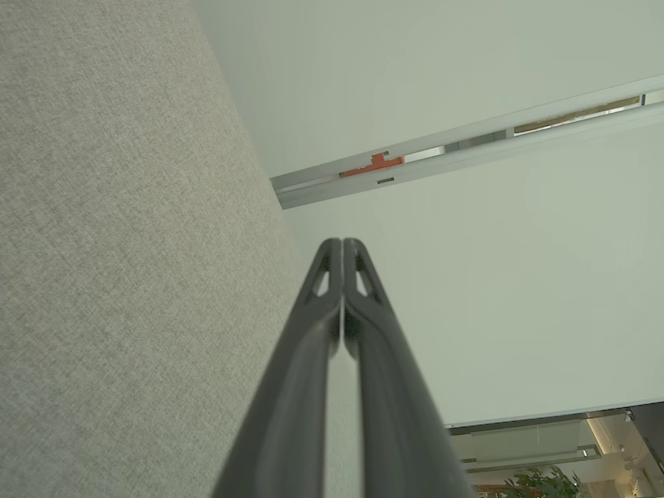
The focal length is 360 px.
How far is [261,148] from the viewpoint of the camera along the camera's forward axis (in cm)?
74.5

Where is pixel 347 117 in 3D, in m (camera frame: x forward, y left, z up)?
(0.692, -0.031, 0.259)

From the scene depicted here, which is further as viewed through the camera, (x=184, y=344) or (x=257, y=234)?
(x=257, y=234)

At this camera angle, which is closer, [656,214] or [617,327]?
[656,214]

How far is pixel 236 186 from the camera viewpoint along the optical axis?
0.336 m

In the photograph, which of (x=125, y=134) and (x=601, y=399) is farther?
(x=601, y=399)

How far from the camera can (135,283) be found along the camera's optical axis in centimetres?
20.1

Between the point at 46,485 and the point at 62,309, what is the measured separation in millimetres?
72

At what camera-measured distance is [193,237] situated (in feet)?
0.845

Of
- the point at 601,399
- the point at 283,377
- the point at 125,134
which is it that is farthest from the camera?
the point at 601,399

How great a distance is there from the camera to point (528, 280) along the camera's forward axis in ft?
2.829

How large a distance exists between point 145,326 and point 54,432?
6.4 centimetres

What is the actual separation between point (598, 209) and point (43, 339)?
0.922 meters

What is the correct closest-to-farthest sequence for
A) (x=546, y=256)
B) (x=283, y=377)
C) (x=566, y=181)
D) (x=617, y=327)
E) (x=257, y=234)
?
(x=283, y=377) → (x=257, y=234) → (x=566, y=181) → (x=546, y=256) → (x=617, y=327)

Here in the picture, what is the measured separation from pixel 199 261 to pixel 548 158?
0.709 m

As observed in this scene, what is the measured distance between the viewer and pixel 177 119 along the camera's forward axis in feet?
0.875

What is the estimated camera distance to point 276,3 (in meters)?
0.592

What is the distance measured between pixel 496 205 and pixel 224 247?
2.121 ft

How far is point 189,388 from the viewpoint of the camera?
8.97 inches

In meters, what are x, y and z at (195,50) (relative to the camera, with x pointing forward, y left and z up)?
(0.323, 0.127, 0.185)

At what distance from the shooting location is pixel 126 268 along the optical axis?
19.7cm

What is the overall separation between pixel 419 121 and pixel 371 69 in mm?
135

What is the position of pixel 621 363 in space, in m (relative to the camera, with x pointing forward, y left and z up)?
(0.997, -0.807, -0.319)
